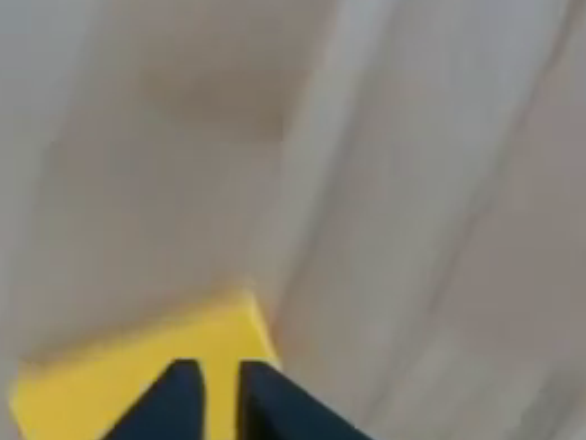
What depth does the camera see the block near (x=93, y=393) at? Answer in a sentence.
I'd estimate 0.168 meters.
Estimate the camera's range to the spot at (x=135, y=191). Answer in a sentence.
It's 0.168 meters away.
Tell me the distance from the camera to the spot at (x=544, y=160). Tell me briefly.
Estimated at 0.178 meters.
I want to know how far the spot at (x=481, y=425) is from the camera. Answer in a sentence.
It's roughly 0.185 meters from the lens.
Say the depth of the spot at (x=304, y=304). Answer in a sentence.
It's roughly 0.176 meters from the lens.
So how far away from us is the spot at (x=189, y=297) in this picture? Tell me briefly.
Roughly 0.172 meters.
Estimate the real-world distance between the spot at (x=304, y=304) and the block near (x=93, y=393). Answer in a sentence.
They're about 0.055 meters apart.
